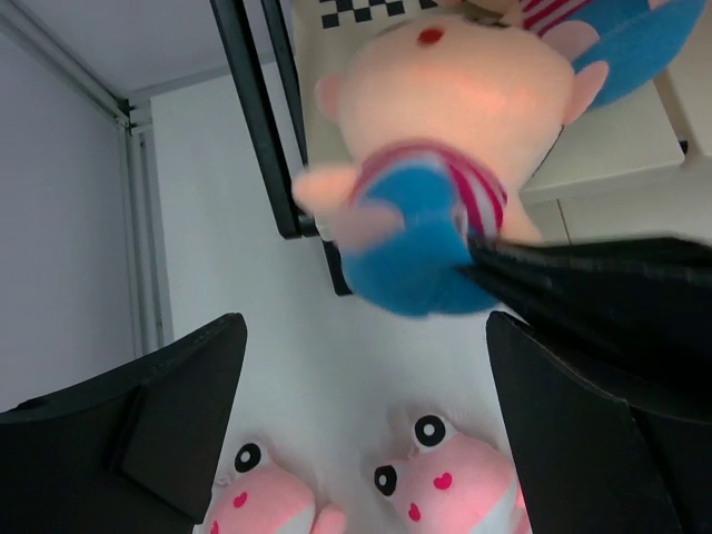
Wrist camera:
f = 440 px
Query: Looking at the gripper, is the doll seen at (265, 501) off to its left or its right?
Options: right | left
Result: left
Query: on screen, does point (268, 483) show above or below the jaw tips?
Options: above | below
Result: below
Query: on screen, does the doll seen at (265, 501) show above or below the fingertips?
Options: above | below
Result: below
